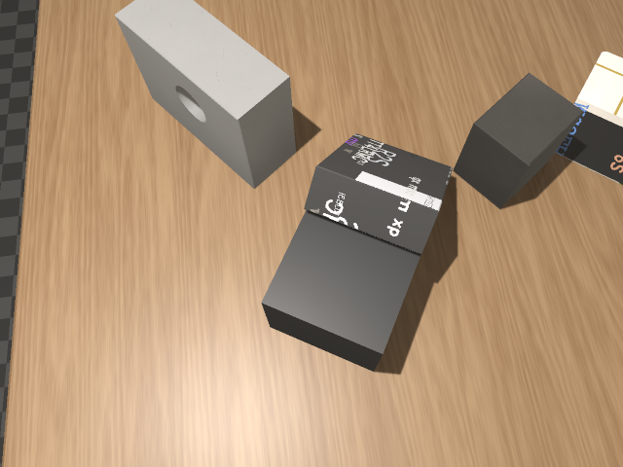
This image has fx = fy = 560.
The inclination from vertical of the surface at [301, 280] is 90 degrees.
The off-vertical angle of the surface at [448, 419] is 90 degrees.
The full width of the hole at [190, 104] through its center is 23 millimeters.
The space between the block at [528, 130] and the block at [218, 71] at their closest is 92 millimeters.
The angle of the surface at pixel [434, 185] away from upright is 47 degrees.
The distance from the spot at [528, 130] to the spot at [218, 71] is 154 millimeters.
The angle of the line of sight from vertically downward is 23 degrees.
